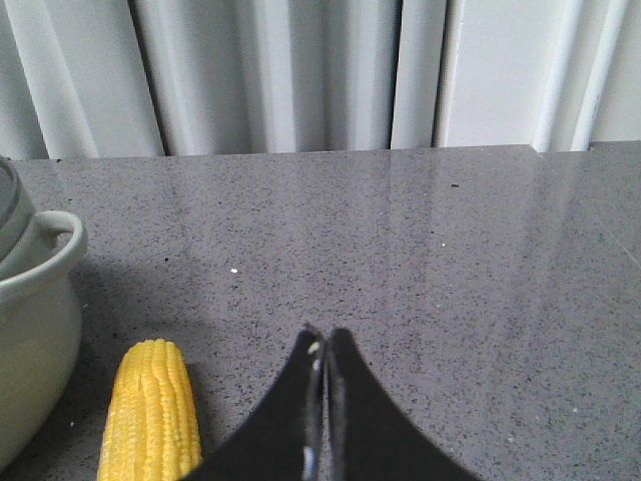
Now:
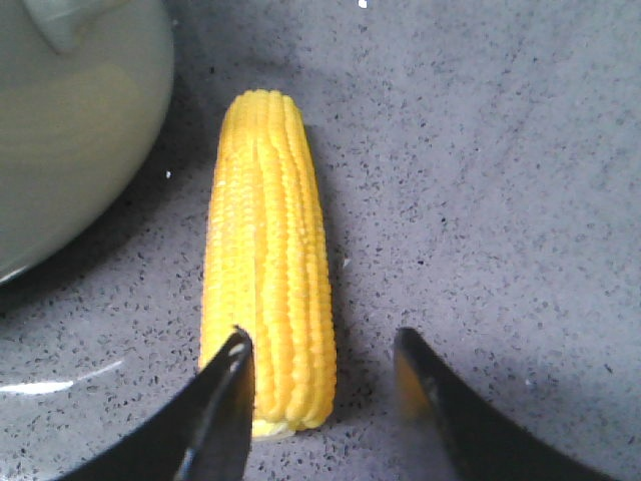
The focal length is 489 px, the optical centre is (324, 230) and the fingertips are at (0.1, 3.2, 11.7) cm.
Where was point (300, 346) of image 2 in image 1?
out of view
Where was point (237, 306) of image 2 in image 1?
out of view
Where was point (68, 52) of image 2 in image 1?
out of view
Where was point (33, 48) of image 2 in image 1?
out of view
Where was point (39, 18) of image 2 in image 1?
out of view
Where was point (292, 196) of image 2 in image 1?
[169, 412]
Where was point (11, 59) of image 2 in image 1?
out of view
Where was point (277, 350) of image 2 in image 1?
out of view
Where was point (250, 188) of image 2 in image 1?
[134, 411]
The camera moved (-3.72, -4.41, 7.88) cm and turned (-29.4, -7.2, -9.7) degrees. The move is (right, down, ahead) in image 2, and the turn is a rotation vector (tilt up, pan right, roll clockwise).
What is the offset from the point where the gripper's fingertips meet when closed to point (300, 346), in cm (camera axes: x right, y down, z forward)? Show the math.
Same point in image 1: out of view, so can't triangulate
Estimated depth ≈ 17.1 cm
Right of the camera = (x − centre x) × depth / focal length = (300 − 324) × 17.1 / 489 = -0.8 cm
Down from the camera = (y − centre y) × depth / focal length = (346 − 230) × 17.1 / 489 = 4.1 cm
Offset = (right, down, depth) − fingertips = (-0.8, 4.1, 17.1) − (0.1, 3.2, 11.7) = (-0.9, 0.9, 5.4) cm
If I closed now, would that point be between the fingertips? no
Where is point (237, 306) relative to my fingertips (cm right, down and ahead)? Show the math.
Same point in image 1: out of view, so can't triangulate
Estimated depth ≈ 17.5 cm
Right of the camera = (x − centre x) × depth / focal length = (237 − 324) × 17.5 / 489 = -3.1 cm
Down from the camera = (y − centre y) × depth / focal length = (306 − 230) × 17.5 / 489 = 2.7 cm
Offset = (right, down, depth) − fingertips = (-3.1, 2.7, 17.5) − (0.1, 3.2, 11.7) = (-3.2, -0.5, 5.8) cm
If I closed now, would that point be between the fingertips? no
